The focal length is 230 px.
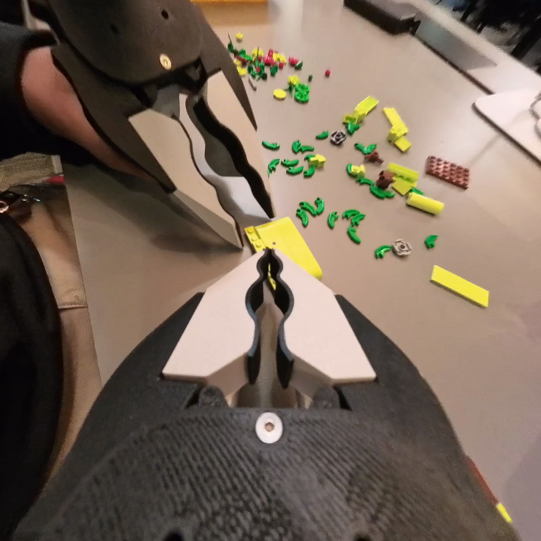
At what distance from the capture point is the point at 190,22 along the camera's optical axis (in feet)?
0.42

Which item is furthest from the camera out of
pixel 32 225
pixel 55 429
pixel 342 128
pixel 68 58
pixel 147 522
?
pixel 342 128

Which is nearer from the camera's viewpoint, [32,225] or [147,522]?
[147,522]

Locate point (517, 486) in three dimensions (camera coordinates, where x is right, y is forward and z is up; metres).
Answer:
(0.150, 0.138, -0.131)

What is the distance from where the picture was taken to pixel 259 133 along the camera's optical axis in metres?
0.25

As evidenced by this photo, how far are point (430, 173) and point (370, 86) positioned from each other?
168 millimetres

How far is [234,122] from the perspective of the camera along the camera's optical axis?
0.509 ft

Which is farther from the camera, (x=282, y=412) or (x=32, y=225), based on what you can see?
(x=32, y=225)

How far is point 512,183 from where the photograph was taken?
264 millimetres

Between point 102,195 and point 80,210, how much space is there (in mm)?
20

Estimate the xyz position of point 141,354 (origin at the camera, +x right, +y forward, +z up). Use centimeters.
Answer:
(-3.9, 7.0, -2.6)

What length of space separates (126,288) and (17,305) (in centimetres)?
5.8

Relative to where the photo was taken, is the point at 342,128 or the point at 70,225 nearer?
the point at 70,225

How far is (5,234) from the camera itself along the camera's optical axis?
158mm

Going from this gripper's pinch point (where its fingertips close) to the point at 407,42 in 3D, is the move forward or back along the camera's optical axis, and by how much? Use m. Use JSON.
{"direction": "forward", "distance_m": 0.241}

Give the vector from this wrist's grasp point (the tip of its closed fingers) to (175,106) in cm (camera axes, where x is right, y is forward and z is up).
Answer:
(-6.5, 0.2, 9.7)

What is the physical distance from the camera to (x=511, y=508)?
13.3 cm

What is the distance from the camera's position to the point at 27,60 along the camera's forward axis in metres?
0.14

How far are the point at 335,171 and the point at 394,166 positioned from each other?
65 millimetres

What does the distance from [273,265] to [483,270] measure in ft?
0.68

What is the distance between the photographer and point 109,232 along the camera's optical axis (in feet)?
0.58

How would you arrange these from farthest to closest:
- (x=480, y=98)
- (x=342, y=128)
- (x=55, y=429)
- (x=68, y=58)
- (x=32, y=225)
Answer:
(x=480, y=98)
(x=342, y=128)
(x=32, y=225)
(x=55, y=429)
(x=68, y=58)

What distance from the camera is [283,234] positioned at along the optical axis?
185 millimetres

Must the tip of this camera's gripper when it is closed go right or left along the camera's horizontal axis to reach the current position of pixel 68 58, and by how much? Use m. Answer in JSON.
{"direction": "left", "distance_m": 0.091}

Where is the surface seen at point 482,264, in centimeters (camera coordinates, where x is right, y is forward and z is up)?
(19.4, 20.8, 0.5)

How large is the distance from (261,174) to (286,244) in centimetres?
5.6

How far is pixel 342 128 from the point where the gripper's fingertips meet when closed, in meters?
0.21
